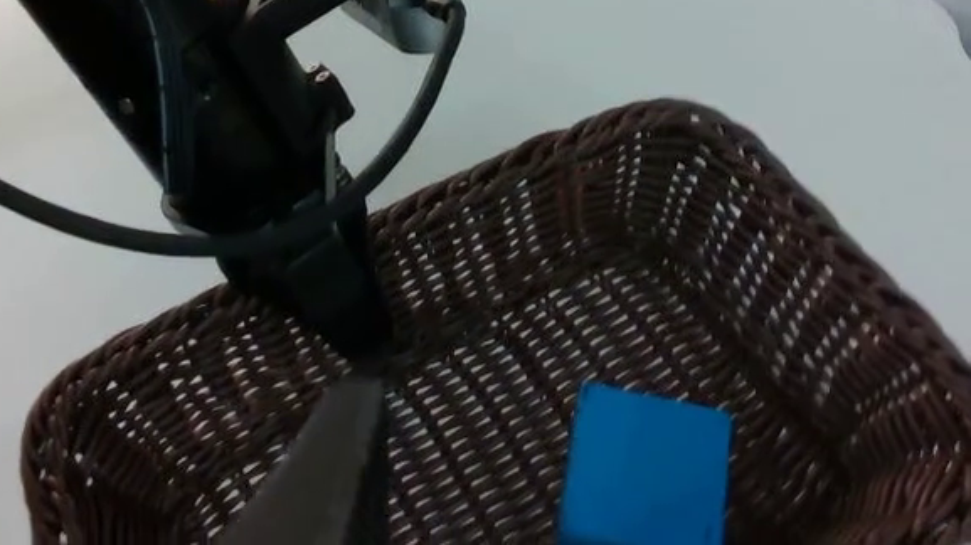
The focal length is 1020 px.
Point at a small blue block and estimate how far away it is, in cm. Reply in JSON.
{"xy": [647, 461], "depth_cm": 34.9}
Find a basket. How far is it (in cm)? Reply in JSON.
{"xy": [640, 251], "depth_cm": 52.1}
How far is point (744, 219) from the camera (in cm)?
45.4
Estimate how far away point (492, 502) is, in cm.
44.6
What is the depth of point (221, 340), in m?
0.419
